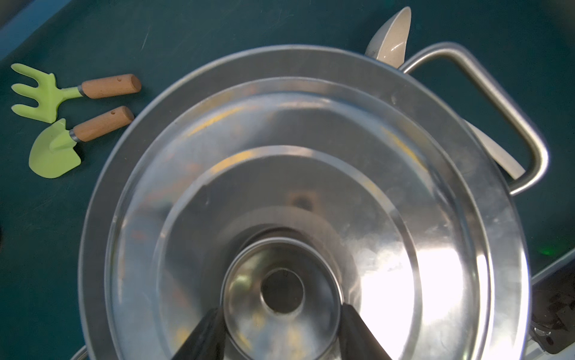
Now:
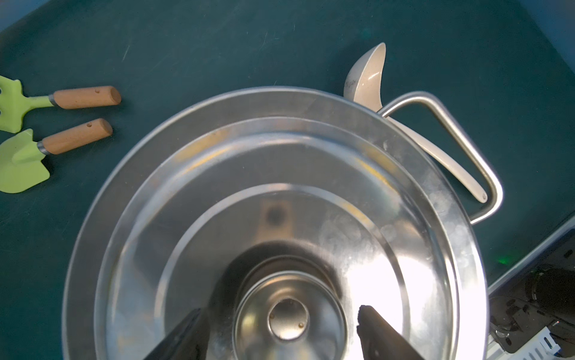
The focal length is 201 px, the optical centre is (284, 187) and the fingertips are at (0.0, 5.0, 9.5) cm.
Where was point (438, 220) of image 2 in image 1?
[463, 183]
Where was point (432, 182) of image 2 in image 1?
[453, 137]
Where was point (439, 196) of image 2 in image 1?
[463, 154]
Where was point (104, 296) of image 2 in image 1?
[110, 266]
